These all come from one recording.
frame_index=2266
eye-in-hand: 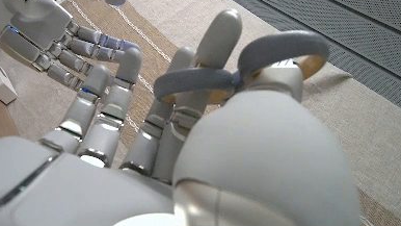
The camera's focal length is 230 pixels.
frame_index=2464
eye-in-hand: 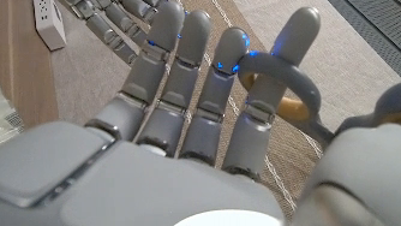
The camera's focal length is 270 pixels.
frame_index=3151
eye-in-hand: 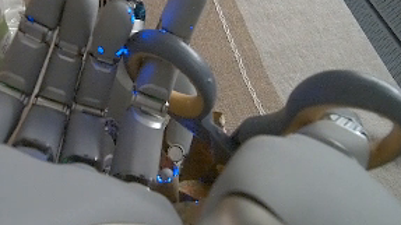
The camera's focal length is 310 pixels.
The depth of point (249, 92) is 735 mm.
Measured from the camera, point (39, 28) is 109 mm away.
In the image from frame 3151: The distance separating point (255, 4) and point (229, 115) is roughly 325 mm.
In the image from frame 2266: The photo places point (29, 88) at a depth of 698 mm.
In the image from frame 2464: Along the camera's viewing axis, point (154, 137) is 114 mm out.
